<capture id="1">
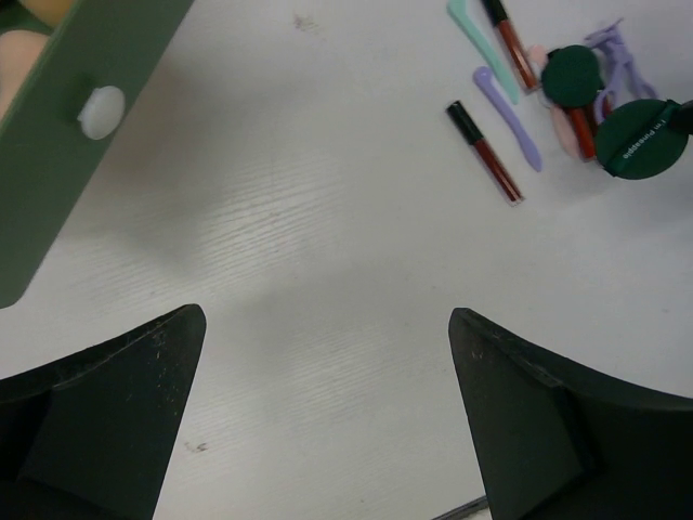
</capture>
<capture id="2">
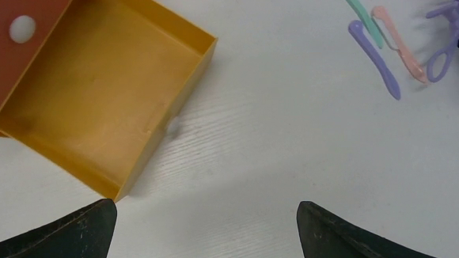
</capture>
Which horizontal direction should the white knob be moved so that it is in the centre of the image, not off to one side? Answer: right
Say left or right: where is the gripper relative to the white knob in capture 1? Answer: right
